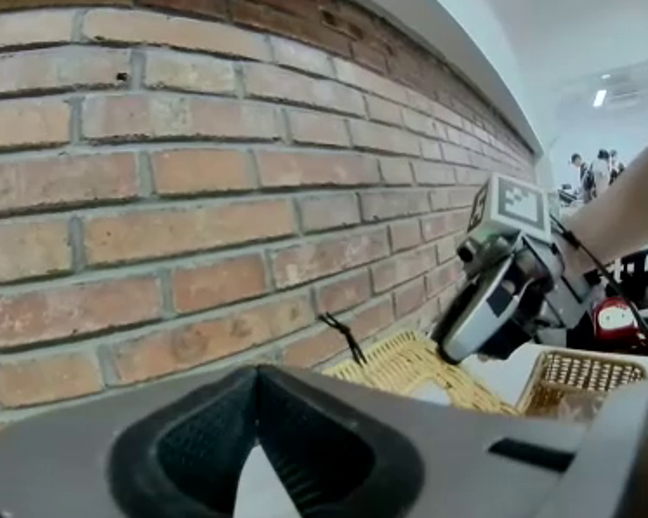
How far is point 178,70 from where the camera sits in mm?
210

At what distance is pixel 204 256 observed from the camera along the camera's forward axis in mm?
241

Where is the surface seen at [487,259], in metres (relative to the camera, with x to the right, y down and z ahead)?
(0.169, 0.003, 0.265)

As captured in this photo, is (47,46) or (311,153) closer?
(47,46)

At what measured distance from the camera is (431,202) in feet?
1.882

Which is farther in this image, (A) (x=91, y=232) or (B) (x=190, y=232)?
(B) (x=190, y=232)

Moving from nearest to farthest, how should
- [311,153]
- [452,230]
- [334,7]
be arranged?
[311,153], [334,7], [452,230]

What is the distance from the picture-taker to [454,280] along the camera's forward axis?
2.168ft

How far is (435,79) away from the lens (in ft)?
2.150

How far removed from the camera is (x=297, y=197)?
1.057ft

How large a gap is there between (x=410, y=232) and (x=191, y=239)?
40.4cm

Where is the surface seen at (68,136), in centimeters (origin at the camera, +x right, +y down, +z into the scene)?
(-21.9, -10.9, 14.5)

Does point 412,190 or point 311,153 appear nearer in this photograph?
point 311,153

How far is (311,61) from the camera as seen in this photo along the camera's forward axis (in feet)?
1.120

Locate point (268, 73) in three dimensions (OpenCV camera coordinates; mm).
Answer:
(-61, -241, 289)

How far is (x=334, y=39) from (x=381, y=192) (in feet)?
0.920

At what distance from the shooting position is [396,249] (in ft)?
1.553

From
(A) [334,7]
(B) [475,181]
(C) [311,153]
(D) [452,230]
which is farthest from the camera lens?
(B) [475,181]

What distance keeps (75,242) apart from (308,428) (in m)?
0.229

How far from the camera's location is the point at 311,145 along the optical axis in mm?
338

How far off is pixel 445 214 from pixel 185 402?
66.5cm

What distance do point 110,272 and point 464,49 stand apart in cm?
92.5

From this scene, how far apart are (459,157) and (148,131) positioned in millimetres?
786
